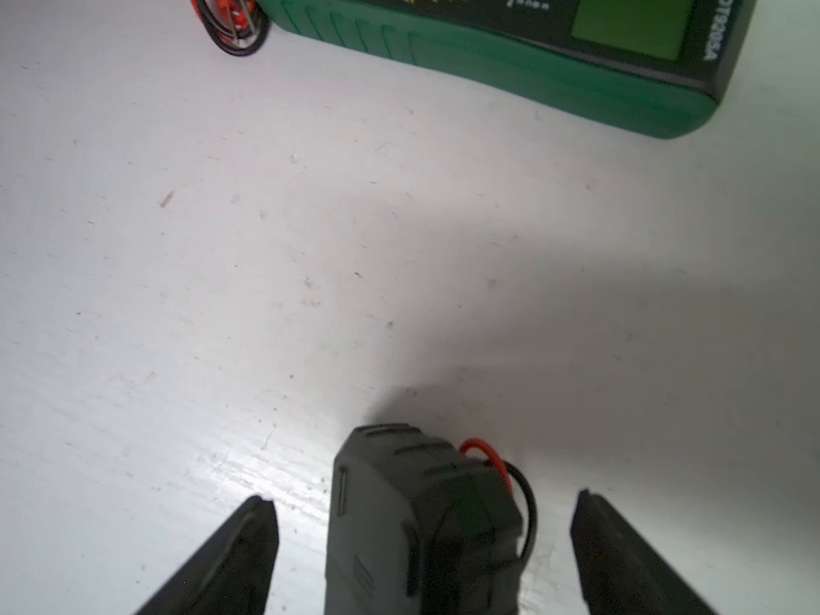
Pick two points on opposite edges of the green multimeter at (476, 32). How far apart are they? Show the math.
Real size ~ 15.2 cm
Edges: (297, 32), (743, 32)
Size in the image = 743 - 297 = 446 px
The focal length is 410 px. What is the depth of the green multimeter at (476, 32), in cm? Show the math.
Depth = focal length * real size / size in the image = 410 * 15.2 / 446 = 14.0 cm
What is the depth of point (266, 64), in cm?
16.6
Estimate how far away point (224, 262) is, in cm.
16.2
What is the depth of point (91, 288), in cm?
16.7
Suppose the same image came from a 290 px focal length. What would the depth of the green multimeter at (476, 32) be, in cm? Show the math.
Depth = focal length * real size / size in the image = 290 * 15.2 / 446 = 9.9 cm
